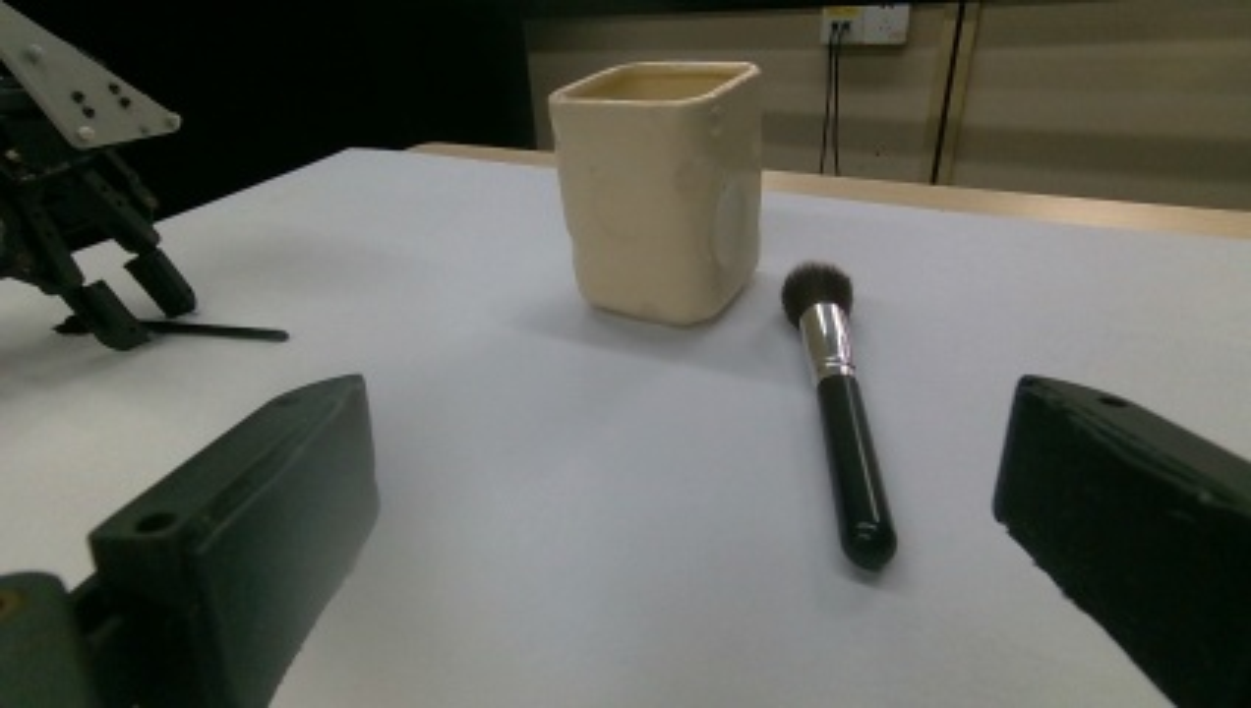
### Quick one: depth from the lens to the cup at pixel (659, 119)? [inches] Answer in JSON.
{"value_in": 10.1}

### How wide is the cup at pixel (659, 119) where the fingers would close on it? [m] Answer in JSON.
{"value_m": 0.095}

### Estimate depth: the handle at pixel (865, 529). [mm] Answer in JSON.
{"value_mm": 189}

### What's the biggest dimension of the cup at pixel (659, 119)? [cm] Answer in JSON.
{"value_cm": 13.3}

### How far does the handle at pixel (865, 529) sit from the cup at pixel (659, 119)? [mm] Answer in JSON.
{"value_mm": 171}

